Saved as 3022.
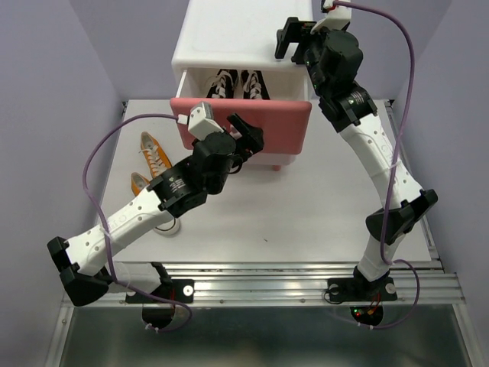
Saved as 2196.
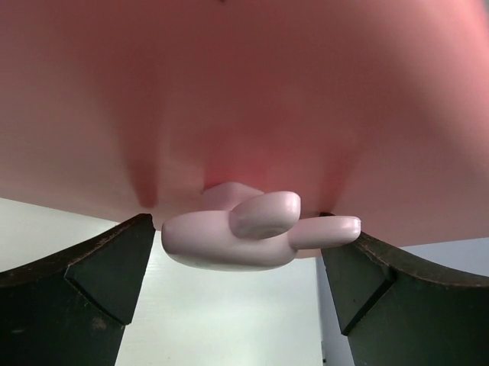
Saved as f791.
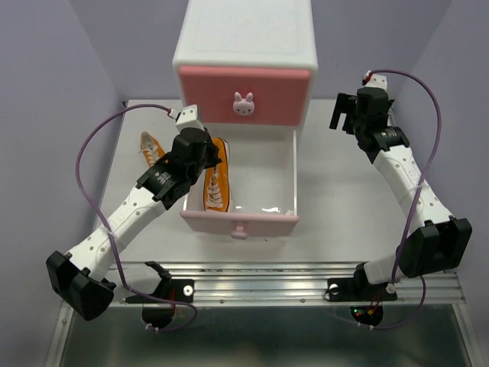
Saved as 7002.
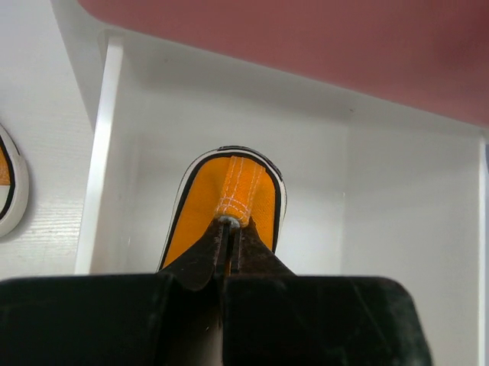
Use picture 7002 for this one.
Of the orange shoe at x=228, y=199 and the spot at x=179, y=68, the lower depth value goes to the orange shoe at x=228, y=199.
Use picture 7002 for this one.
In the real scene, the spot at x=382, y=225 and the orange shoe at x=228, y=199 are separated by 25.7 cm, point to point.
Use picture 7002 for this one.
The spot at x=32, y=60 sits 37.0 cm from the camera.
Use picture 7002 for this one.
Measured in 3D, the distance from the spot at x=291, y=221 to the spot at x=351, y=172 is 10.2 cm.
